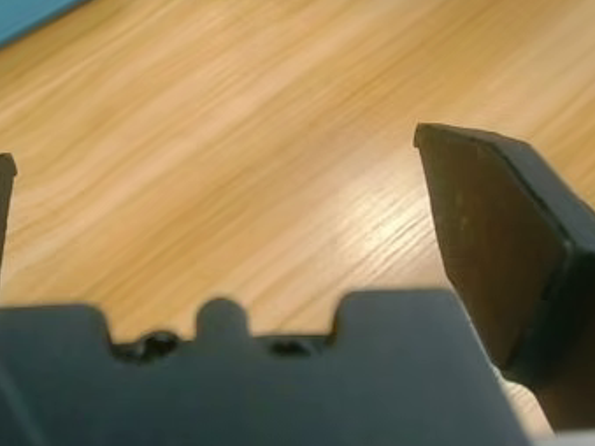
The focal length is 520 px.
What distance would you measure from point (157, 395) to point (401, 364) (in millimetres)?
24

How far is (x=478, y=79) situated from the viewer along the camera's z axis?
36.5 centimetres

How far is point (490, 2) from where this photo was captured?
378 mm

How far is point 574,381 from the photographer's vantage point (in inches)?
3.49

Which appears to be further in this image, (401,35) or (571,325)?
(401,35)

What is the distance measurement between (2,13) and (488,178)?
0.336 metres

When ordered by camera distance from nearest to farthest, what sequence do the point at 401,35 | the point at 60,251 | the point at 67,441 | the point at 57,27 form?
the point at 67,441 < the point at 60,251 < the point at 57,27 < the point at 401,35

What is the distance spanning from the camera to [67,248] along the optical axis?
0.972 feet

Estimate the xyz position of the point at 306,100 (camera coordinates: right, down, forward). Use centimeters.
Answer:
(0.6, -7.9, 34.1)

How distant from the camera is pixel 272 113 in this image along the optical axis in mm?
335

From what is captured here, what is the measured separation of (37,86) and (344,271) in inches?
8.90

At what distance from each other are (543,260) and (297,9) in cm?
30.7

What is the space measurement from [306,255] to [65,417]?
10.92 inches

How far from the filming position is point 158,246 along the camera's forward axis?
0.307 metres

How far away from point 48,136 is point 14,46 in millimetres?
67

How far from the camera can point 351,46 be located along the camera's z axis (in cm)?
35.4

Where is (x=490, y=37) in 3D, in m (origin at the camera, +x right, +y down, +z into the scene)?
(0.129, -0.126, 0.373)

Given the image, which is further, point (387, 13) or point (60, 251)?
point (387, 13)

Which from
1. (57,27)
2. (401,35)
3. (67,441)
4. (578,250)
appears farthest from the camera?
(401,35)

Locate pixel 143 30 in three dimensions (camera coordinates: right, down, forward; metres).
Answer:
(-0.101, -0.128, 0.329)

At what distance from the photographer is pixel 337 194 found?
33.3 cm

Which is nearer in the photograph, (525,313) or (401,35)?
(525,313)

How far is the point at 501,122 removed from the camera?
1.186 feet
